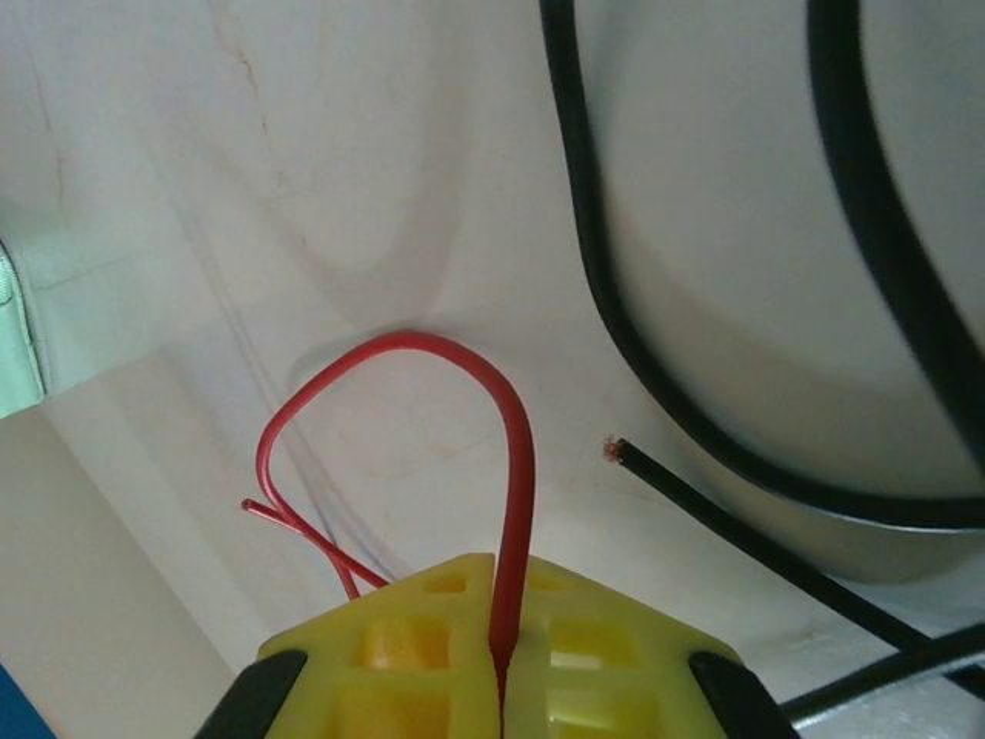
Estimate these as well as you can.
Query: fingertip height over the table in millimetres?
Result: 19 millimetres.
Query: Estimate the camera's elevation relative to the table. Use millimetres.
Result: 62 millimetres.
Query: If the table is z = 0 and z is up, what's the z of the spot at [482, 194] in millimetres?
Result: 0 millimetres.
